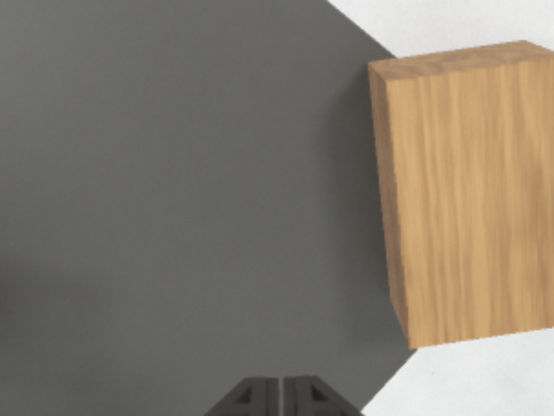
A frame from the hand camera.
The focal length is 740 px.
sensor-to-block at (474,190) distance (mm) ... 204
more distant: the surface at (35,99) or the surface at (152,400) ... surface at (152,400)
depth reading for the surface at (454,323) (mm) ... 218
